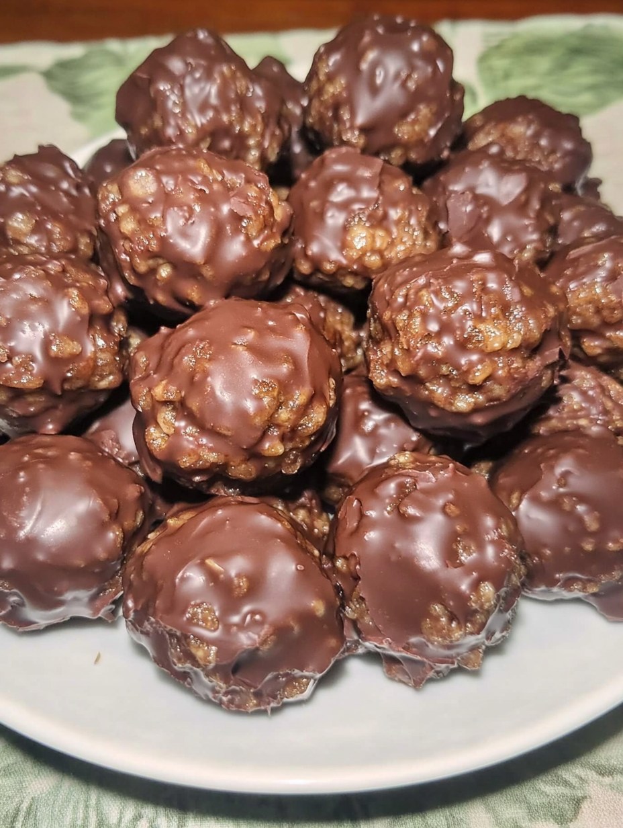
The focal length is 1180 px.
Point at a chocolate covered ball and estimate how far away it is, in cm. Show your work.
Pixel: (426, 564)
Opposite edges: (408, 453), (442, 674)
Span in the image = √((442 − 408)² + (674 − 453)²) = 224 px
Actual span ≈ 4.1 cm
Depth = focal length × actual span ÷ span in the image = 1180 × 4.1 ÷ 224 = 21.6 cm
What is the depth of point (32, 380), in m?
0.22
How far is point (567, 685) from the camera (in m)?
0.22
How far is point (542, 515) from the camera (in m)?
0.23
